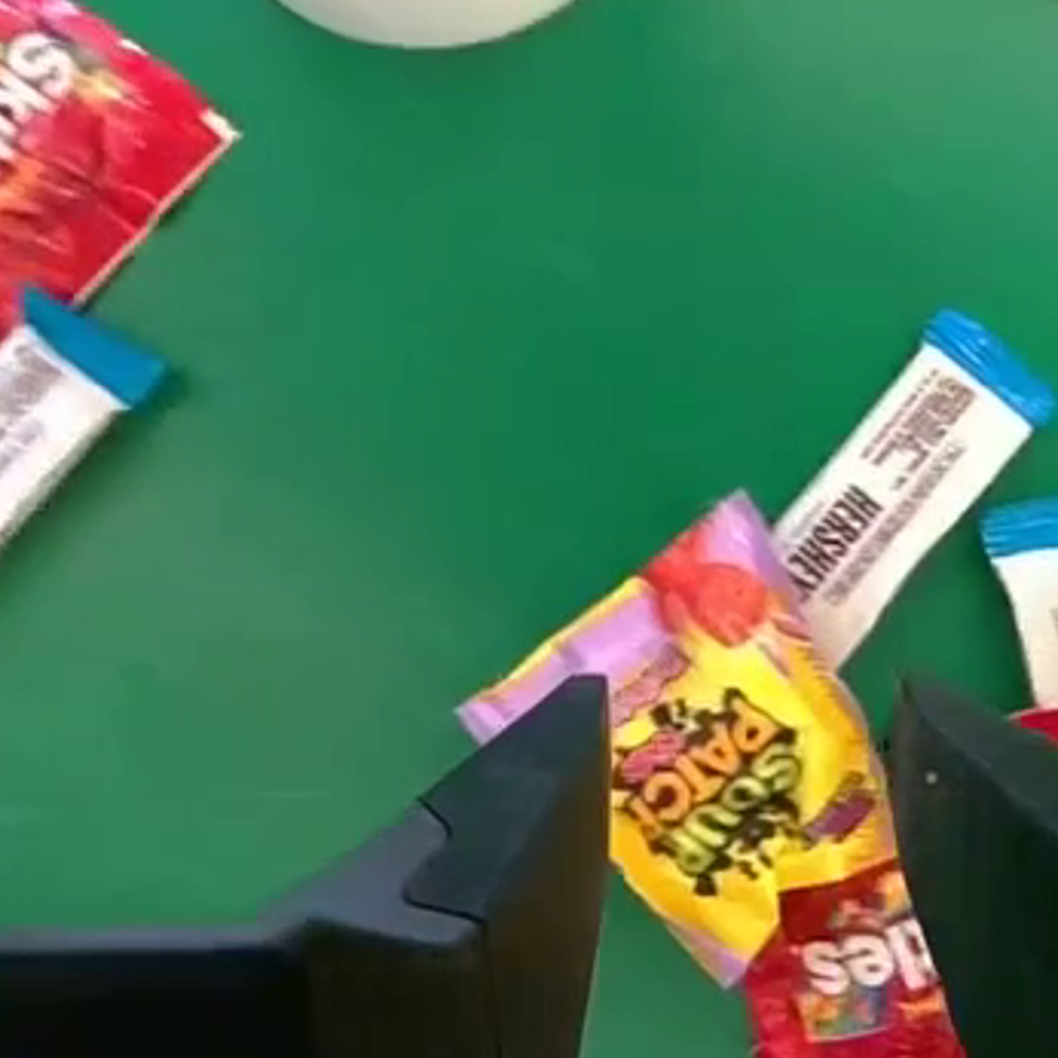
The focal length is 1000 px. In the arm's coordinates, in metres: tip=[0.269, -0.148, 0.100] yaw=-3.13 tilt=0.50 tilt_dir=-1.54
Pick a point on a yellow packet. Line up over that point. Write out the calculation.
Yellow packet: at (720, 765)
Going straight down, the gripper lands at: (723, 705)
Gap right in the picture: about -0.001 m
Gap up in the picture: about -0.012 m
Picture right, in the arm's axes = (cos(yaw), sin(yaw)) = (cos(-3.13), sin(-3.13)) = (-1.000, -0.012)
Picture up, in the arm's axes = (-sin(yaw), cos(yaw)) = (0.012, -1.000)
Move = gap right * picture right + gap up * picture up = -0.001 * (-1.000, -0.012) + (-0.012) * (0.012, -1.000) = (0.001, 0.012) m
Target = tip + move = (0.269, -0.148) + (0.001, 0.012) = (0.270, -0.136) m
Distance to move = sqrt(0.001^2 + 0.012^2) = 0.012 m
Lined up already (within 0.02 m)? 0.012 < 0.02, so yes
